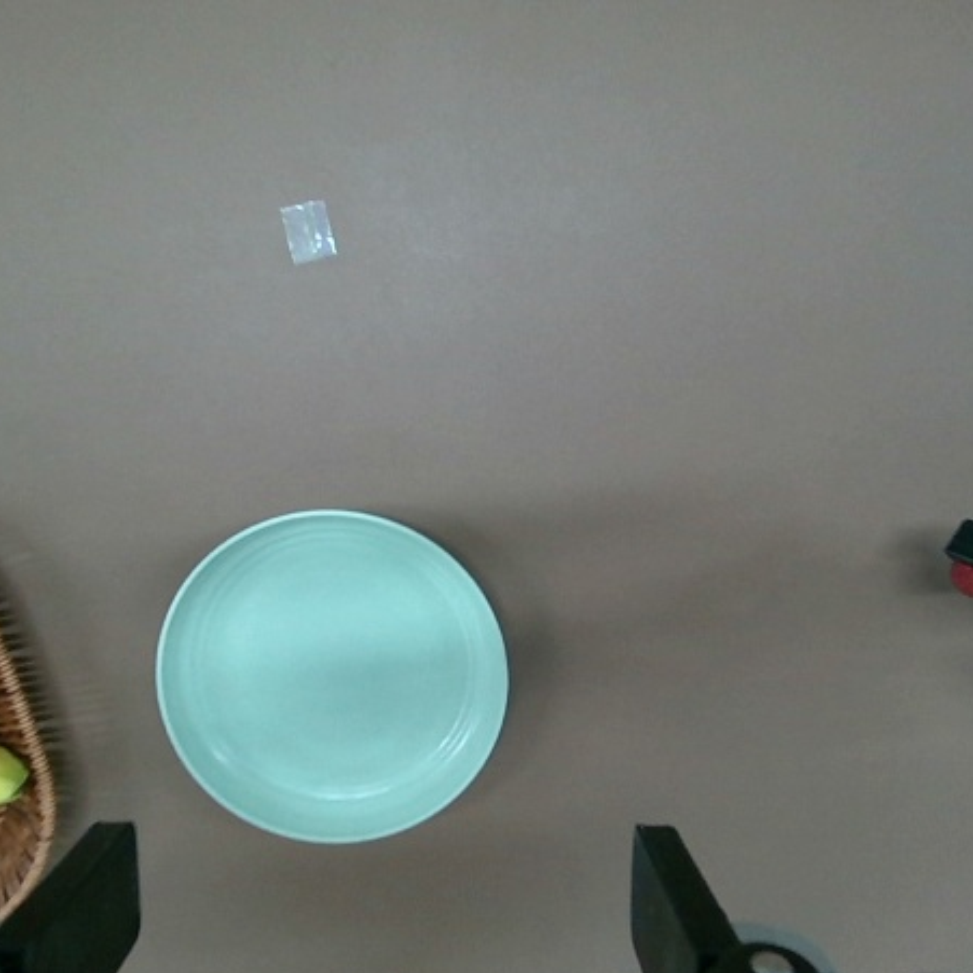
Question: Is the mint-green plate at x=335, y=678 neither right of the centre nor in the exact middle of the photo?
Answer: yes

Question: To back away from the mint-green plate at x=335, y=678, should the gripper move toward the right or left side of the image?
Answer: right

